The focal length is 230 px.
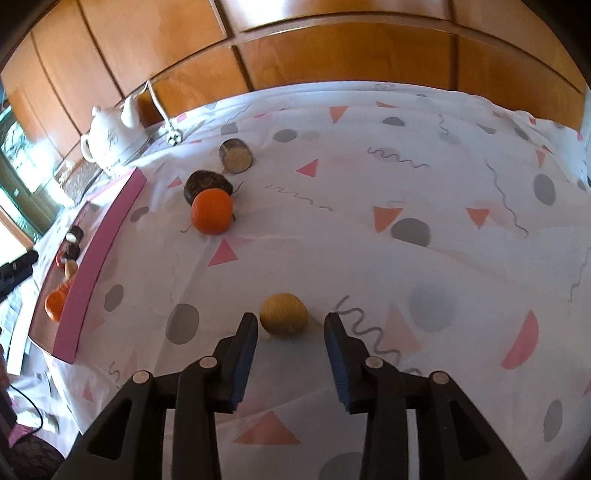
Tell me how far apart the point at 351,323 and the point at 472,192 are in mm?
162

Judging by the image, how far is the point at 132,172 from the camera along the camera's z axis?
0.27 metres

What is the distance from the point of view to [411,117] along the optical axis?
22.9 cm

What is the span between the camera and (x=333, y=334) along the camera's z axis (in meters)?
0.10

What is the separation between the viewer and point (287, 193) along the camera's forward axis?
0.673ft

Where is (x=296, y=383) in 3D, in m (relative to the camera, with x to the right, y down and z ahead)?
(0.001, 0.077, 0.105)

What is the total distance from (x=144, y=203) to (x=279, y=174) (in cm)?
19.4

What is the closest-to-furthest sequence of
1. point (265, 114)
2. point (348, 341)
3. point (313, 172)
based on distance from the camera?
point (348, 341) → point (313, 172) → point (265, 114)

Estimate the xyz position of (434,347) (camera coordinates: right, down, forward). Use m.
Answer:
(0.077, 0.057, 0.099)

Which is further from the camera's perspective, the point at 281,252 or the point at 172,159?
the point at 172,159

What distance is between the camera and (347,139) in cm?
24.4

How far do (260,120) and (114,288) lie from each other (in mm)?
280

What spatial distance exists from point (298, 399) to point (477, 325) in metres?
0.11

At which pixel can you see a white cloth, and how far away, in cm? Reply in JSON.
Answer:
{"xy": [426, 177], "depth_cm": 18.3}

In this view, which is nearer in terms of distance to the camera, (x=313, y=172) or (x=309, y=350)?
(x=309, y=350)

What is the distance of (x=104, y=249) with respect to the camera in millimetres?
211

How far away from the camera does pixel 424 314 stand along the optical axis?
11.3 centimetres

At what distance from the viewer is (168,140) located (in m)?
0.37
